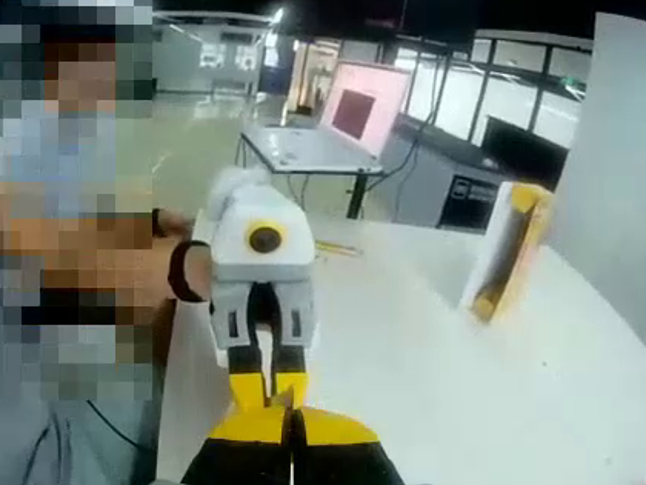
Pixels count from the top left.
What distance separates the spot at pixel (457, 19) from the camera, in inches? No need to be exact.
19
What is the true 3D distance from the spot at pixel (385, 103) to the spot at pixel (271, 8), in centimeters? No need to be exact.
434
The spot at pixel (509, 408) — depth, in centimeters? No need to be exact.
36
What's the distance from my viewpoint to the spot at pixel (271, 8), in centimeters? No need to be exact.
371
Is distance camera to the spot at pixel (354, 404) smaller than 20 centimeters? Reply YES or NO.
NO
